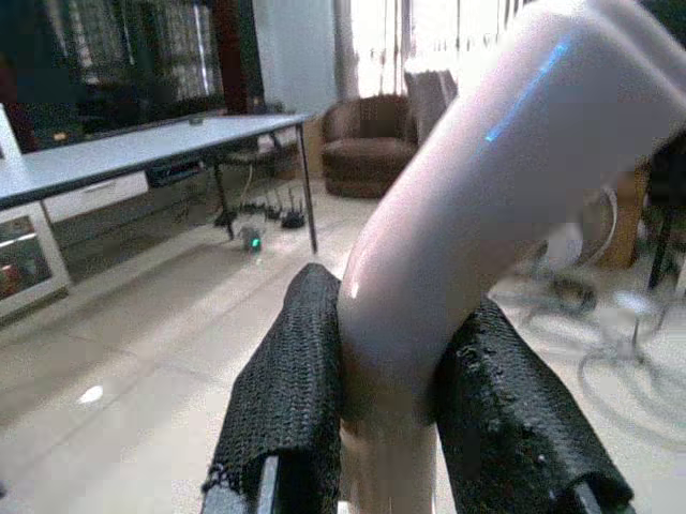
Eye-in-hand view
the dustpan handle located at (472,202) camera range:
0.063 m.
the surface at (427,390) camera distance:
0.075 m.
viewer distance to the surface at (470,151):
0.063 m.
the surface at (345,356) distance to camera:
0.077 m.
